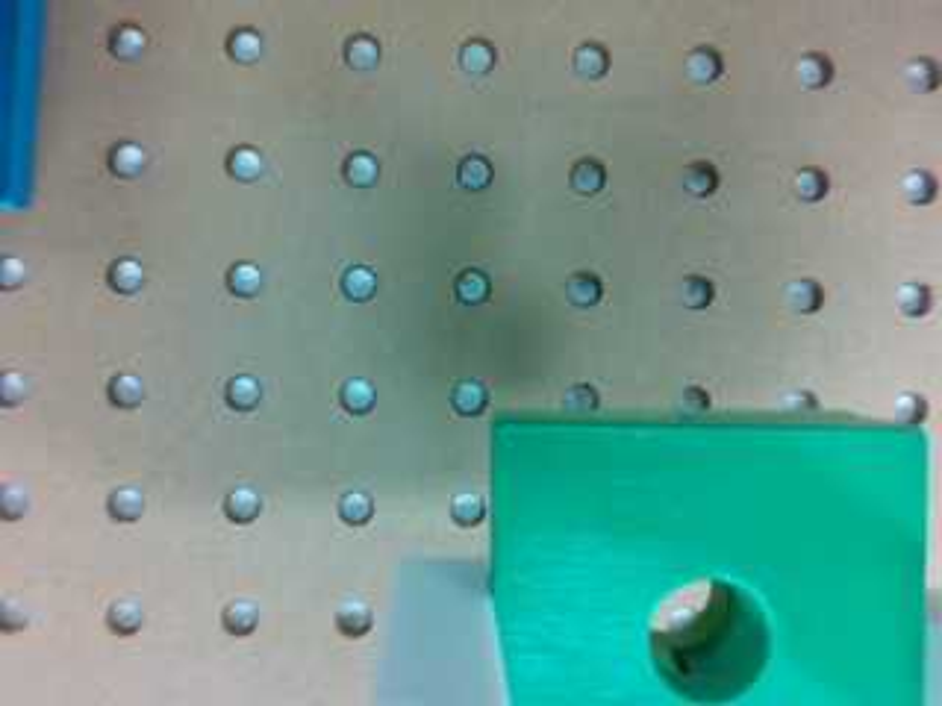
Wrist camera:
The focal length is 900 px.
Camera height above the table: 8 inches
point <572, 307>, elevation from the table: 0 inches
